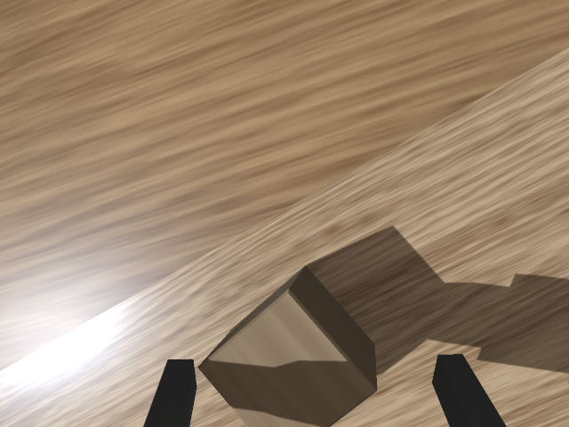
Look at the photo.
Query: If we only count the gripper's forward direction, how far is the surface at (134, 363) from the fingertips? Tell me briefly.
Result: 29 mm ahead.
Query: Does the TCP fall short of the surface at (130, 178) after 100 mm along its heading?
Result: No
Query: quick one: wrist camera frame, up or down for the fingers to point at the surface at (365, 86)
Answer in a sentence.
Result: The gripper should go up.
Query: What left-right shift would put the TCP in line with the block? Answer in a sentence.
Result: That's 6 mm to the left.
